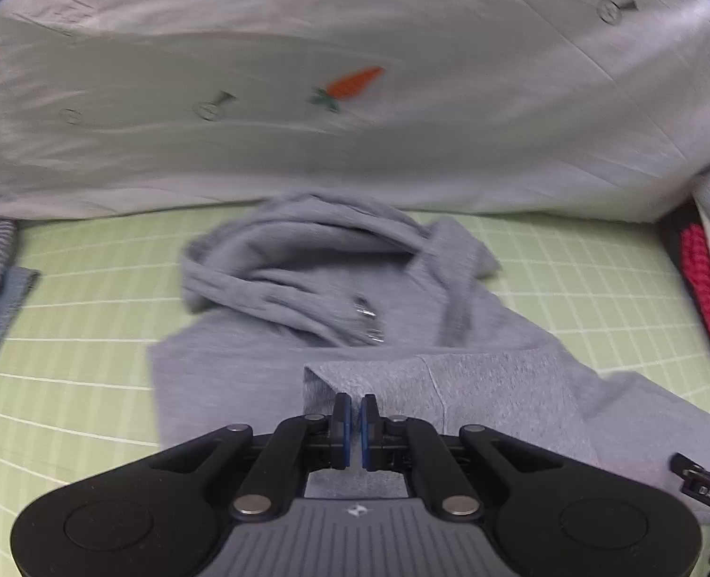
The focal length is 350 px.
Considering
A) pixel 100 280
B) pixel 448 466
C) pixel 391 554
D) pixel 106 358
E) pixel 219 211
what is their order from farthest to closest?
pixel 219 211 > pixel 100 280 > pixel 106 358 > pixel 448 466 > pixel 391 554

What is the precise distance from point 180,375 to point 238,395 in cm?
5.3

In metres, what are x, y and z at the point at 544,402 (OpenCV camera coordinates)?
(0.149, 0.086, 0.235)

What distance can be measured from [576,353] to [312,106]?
33.9 cm

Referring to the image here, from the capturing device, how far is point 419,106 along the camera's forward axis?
295 mm

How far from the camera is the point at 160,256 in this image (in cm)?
33.6

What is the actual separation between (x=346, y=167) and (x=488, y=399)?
0.881ft

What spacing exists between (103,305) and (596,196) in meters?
0.56

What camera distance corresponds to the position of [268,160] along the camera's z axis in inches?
13.86

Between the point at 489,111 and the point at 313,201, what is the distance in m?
0.19

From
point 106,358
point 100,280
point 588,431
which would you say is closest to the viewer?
point 588,431

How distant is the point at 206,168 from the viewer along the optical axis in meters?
0.36

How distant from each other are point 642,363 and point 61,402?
1.891 ft

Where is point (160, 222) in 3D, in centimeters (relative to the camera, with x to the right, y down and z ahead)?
(-23.3, -8.4, 37.2)

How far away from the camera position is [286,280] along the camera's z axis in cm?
28.7

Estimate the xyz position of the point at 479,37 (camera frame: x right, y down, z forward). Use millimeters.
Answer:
(103, -216, 228)

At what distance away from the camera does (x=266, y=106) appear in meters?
0.29

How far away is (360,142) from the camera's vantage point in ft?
1.09

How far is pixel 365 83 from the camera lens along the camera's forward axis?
27.6cm

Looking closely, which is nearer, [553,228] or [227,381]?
[227,381]

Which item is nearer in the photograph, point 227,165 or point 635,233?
point 227,165

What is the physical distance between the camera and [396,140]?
1.084 ft

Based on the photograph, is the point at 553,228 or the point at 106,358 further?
the point at 553,228
